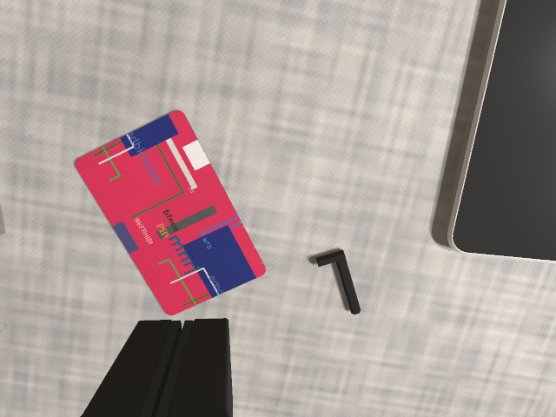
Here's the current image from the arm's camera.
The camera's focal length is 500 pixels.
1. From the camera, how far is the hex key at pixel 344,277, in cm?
23.6 centimetres
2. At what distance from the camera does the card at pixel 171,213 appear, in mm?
228 millimetres
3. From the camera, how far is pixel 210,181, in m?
0.224 metres
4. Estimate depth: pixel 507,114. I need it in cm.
21.2 centimetres
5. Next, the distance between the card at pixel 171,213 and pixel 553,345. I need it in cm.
20.4 centimetres
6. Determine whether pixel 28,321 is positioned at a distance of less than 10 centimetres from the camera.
nope
